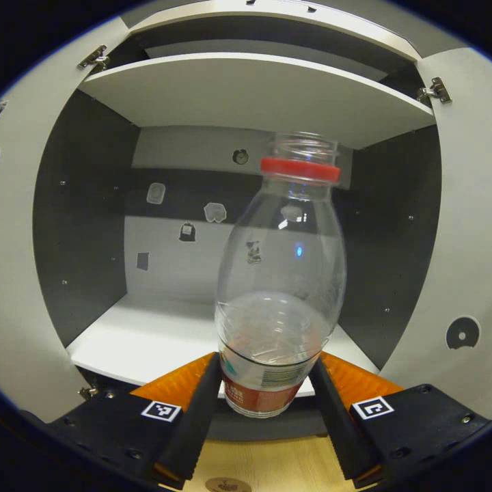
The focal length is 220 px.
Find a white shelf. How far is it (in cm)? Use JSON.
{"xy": [150, 338], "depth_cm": 30.7}
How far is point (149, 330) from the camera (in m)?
0.331
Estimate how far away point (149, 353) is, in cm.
26.6
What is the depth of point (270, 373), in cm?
8.9
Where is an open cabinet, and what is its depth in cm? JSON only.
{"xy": [253, 89], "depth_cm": 22.9}
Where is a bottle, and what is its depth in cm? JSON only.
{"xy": [277, 287], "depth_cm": 7.7}
